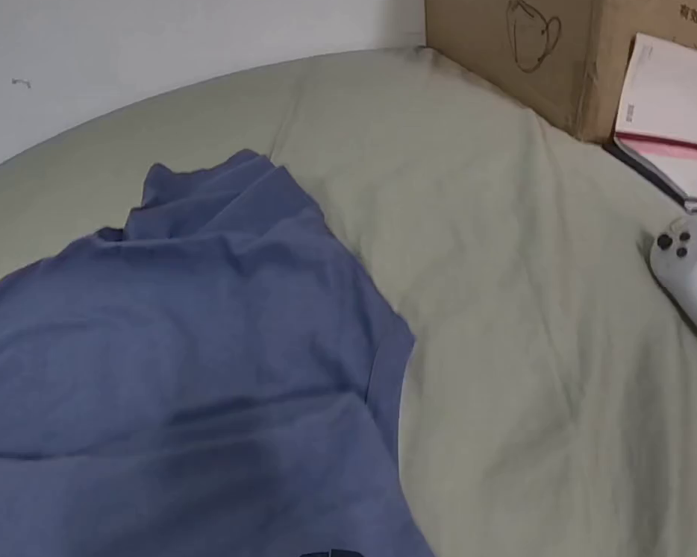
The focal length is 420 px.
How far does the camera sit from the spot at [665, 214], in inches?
About 14.2 in.
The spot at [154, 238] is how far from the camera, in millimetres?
Roughly 334 mm from the viewpoint.
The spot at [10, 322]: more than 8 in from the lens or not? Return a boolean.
True
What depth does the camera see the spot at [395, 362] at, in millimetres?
I'd say 239 mm.
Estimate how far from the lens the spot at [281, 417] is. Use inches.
Looks like 8.6 in.
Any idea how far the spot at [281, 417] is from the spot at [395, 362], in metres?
0.072 m or so.
